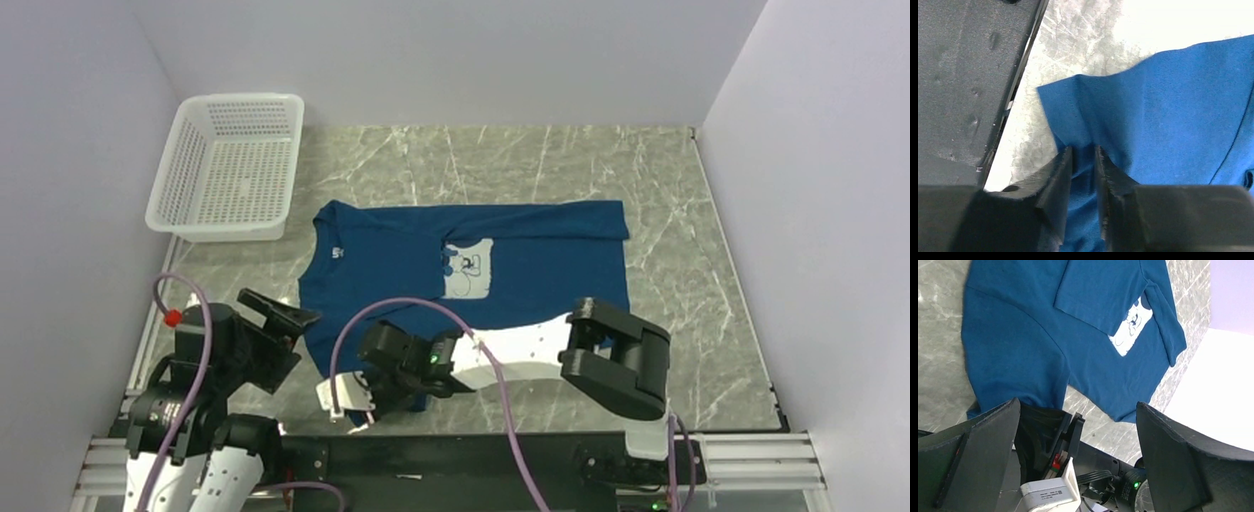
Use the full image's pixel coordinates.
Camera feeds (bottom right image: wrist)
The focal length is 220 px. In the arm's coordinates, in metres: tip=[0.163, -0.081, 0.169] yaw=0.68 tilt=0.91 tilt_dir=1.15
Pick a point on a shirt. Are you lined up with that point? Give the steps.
Shirt: pixel (1036, 326)
Spot straight below the gripper: (972, 346)
Offset right in the image ≈ 0.085 m
Offset up in the image ≈ 0.005 m
Image right, in the arm's axes = (cos(yaw), sin(yaw)) = (cos(0.68), sin(0.68)) = (0.778, 0.629)
Image up, in the arm's axes = (-sin(yaw), cos(yaw)) = (-0.629, 0.778)
Move = offset right · image right + offset up · image up = 0.085 · (0.778, 0.629) + 0.005 · (-0.629, 0.778) = (0.063, 0.057) m
Target = tip + move = (0.163, -0.081) + (0.063, 0.057) = (0.226, -0.024) m
Length of the move = √(0.063² + 0.057²) = 0.085 m
Lined up (within 0.02 m)? 0.085 ≥ 0.02, so no
